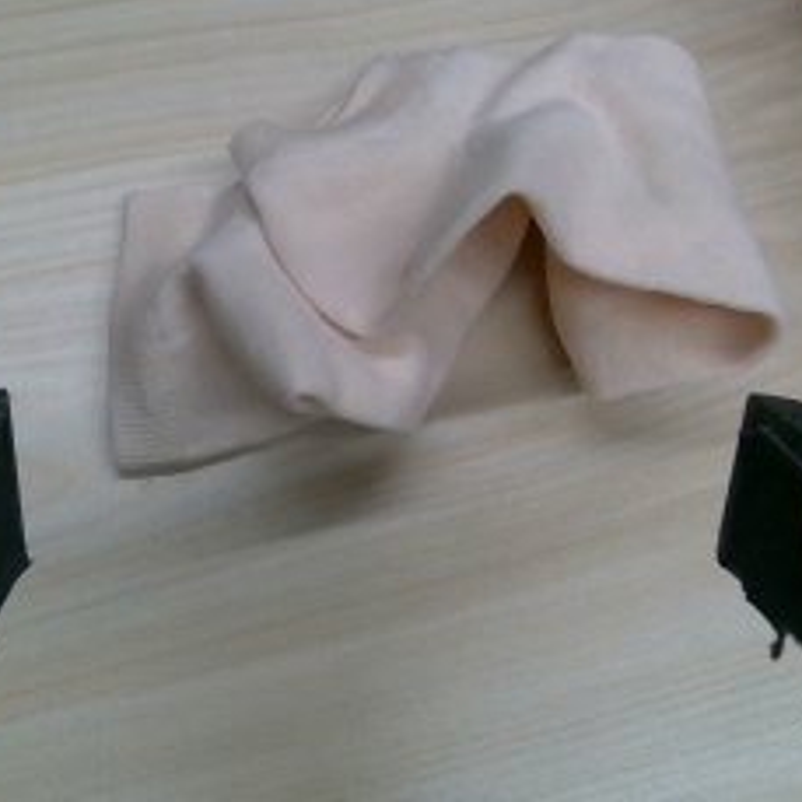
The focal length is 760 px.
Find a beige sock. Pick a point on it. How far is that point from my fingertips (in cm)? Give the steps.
Where the fingertips would meet: at (366, 432), depth ~ 11.4 cm
Beige sock: at (309, 278), depth ~ 17.3 cm
Ahead = object depth - fingertip depth = 17.3 - 11.4 = 5.9 cm
Right of the fingertips ~ -0.8 cm
Down from the fingertips ~ -3.1 cm
Straight-line distance = sqrt(ahead**2 + right**2 + down**2) = sqrt(5.9**2 + (-0.8)**2 + (-3.1)**2) = 6.7 cm
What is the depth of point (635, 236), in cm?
16.6
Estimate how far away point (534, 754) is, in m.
0.16
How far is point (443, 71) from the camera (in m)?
0.20
